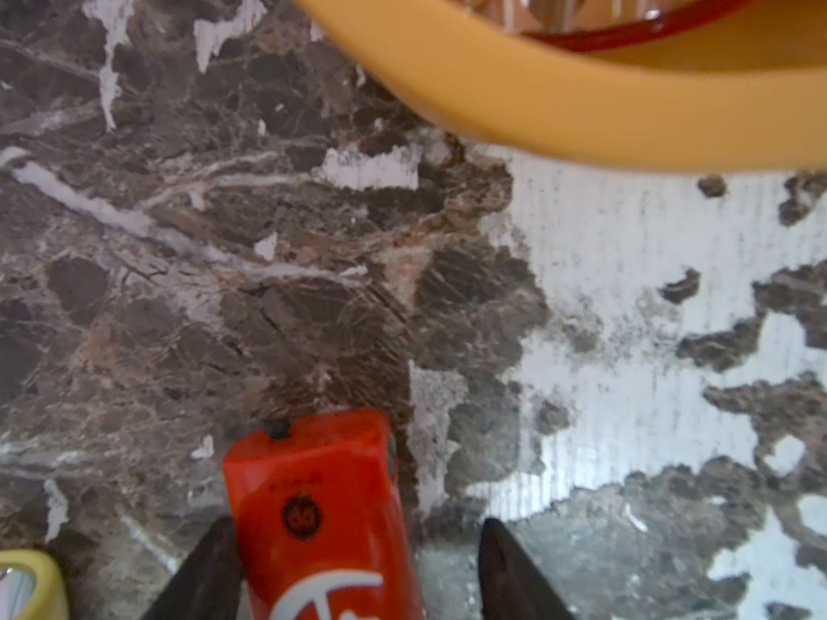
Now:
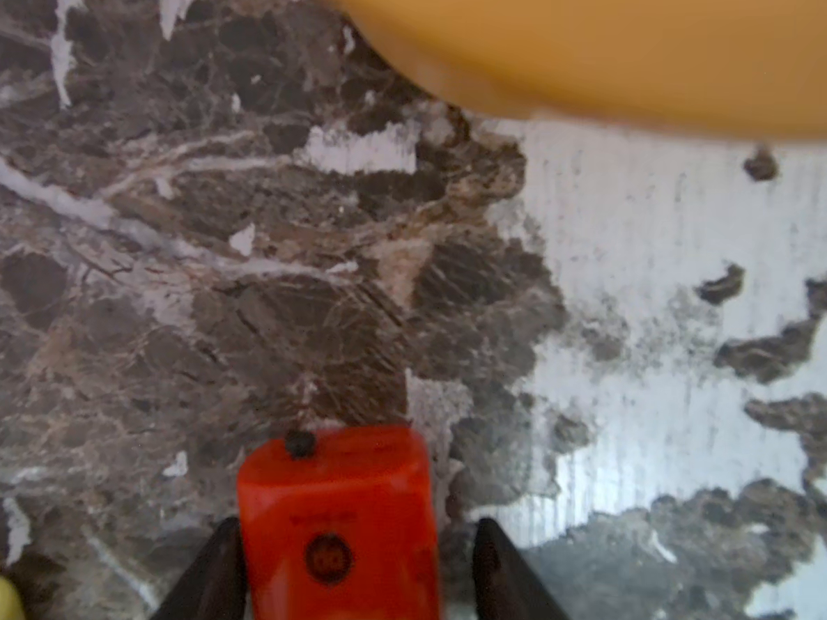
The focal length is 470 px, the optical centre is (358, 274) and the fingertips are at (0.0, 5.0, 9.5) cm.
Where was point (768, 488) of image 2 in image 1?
[724, 464]
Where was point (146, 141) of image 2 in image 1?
[182, 159]
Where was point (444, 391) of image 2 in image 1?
[443, 380]
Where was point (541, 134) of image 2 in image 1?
[525, 156]
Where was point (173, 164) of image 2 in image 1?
[205, 179]
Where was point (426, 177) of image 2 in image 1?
[427, 193]
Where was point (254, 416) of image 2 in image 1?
[274, 403]
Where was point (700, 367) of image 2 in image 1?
[664, 358]
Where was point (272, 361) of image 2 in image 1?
[290, 353]
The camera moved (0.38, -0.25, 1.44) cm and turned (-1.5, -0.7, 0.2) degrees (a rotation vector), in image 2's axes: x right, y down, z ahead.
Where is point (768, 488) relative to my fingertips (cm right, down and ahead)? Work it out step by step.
Match in image 1: (724, 464)
Lens distortion: small
Corrected for the turn = (724, 464) rotated by (1.5, 0.7, -0.2) degrees = (730, 450)
Disparity in x = 730 - 768 = -38 px
Pixels from centre = 730 - 358 = 372 px
Depth = (focal length * move right - pixels from centre * move ahead) / disparity = (470 * 0.38 - 372 * 1.44) / (-38) = (178.6 - 535.68) / (-38) = -357.08 / (-38) = 9.4 cm
Right of the camera: about 8.2 cm
Down from the camera: about 4.0 cm
From the fingertips = (right, down, depth) - fingertips = (8.2, 4.0, 9.4) - (0.0, 5.0, 9.5) = (8.2, -1.0, -0.1) cm
Is that point where the fingertips would close? no
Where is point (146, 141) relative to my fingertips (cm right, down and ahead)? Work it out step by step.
Match in image 1: (182, 159)
Lens distortion: small
Corrected for the turn = (182, 159) rotated by (1.5, 0.7, -0.2) degrees = (187, 147)
Disparity in x = 187 - 146 = 41 px
Pixels from centre = 187 - 358 = -171 px
Depth = (focal length * move right - pixels from centre * move ahead) / disparity = (470 * 0.38 - (-171) * 1.44) / 41 = (178.6 - (-246.24)) / 41 = 424.84 / 41 = 10.4 cm
Right of the camera = (x - centre x) * depth / focal length = (146 - 358) * 10.4 / 470 = -4.7 cm
Down from the camera = (y - centre y) * depth / focal length = (141 - 274) * 10.4 / 470 = -2.9 cm
From the fingertips = (right, down, depth) - fingertips = (-4.7, -2.9, 10.4) - (0.0, 5.0, 9.5) = (-4.7, -7.9, 0.9) cm
Is that point where the fingertips would close? no
